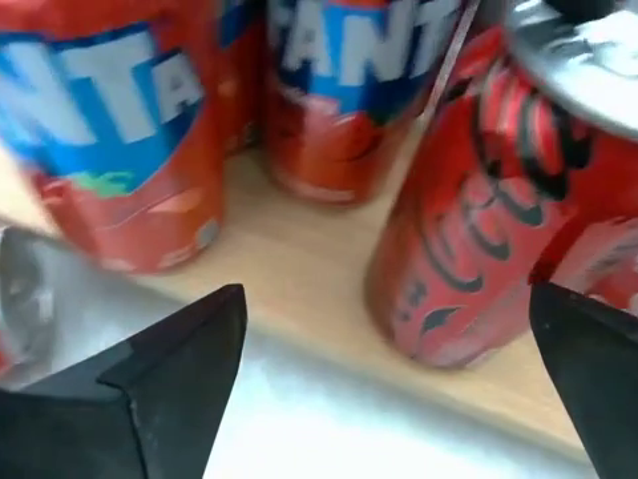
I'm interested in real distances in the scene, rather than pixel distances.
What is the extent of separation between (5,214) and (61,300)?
0.05 meters

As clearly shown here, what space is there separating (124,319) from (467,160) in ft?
0.60

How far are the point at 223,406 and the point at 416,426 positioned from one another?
0.457 ft

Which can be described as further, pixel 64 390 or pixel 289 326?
pixel 289 326

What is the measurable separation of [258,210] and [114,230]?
0.243 ft

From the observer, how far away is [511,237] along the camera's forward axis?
0.11 m

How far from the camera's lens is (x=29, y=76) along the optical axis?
0.10 m

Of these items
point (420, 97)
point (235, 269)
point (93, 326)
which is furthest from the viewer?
point (93, 326)

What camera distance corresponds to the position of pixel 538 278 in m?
0.11

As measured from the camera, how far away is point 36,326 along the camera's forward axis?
0.626 ft

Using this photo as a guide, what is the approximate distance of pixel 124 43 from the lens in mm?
97

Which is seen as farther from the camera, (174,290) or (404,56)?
(174,290)

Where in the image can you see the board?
(310, 300)

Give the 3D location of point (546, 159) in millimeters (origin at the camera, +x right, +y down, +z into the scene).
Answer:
(49, -17, 90)

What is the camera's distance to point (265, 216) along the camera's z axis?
0.21 metres

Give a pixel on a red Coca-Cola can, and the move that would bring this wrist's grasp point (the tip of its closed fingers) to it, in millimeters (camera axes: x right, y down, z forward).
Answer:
[463, 254], offset (23, -15, 12)

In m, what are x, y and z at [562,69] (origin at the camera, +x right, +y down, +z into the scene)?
(0.051, -0.035, 0.086)

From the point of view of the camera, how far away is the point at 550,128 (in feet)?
0.29

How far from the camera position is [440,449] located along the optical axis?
199mm
